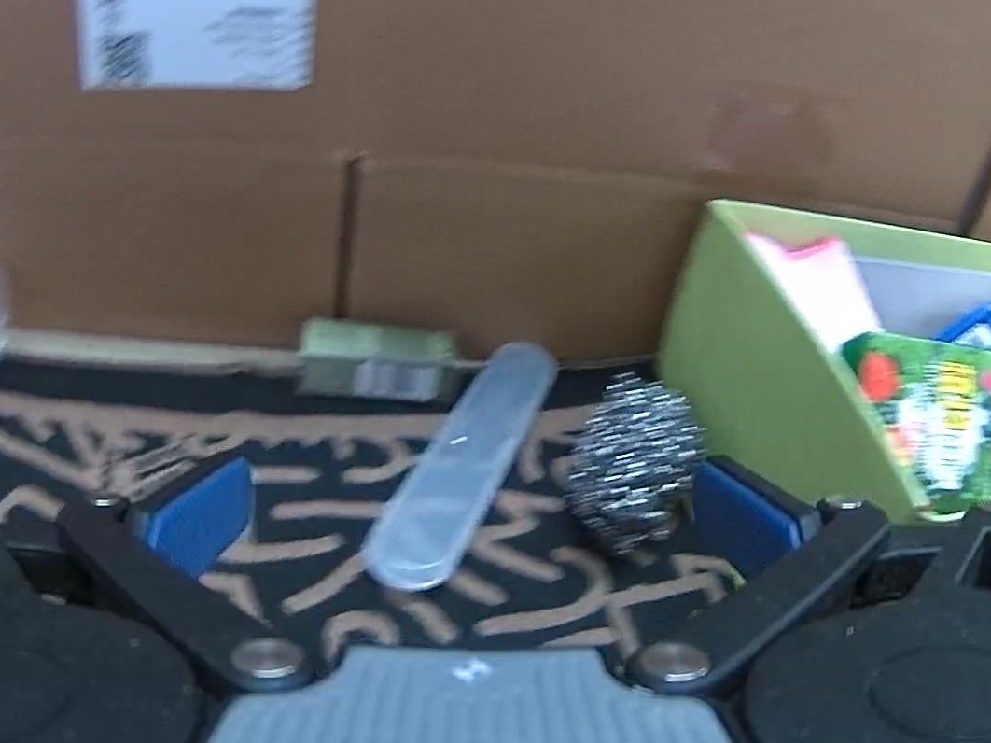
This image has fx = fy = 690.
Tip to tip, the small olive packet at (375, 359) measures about 6.3cm.
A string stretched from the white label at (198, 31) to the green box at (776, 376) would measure 22.5cm.
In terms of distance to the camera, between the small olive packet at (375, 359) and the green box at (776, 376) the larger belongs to the small olive packet.
